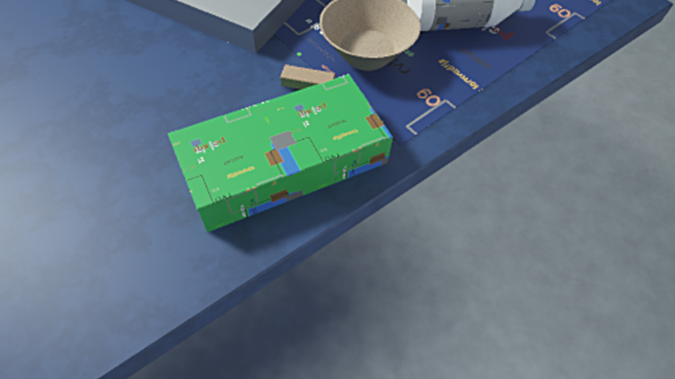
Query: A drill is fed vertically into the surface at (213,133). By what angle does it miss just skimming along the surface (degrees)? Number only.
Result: 90
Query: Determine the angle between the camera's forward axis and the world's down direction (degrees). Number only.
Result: 34
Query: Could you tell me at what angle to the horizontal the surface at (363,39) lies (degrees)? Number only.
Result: 0
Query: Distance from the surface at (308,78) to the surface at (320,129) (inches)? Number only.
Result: 3.7
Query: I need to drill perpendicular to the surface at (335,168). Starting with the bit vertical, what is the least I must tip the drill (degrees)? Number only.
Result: 90
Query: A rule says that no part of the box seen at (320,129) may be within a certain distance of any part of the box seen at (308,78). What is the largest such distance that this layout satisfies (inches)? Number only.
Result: 0.6
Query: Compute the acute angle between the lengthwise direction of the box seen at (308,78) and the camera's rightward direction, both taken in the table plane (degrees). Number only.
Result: 12
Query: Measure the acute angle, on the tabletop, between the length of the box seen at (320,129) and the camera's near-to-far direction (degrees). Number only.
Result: 61
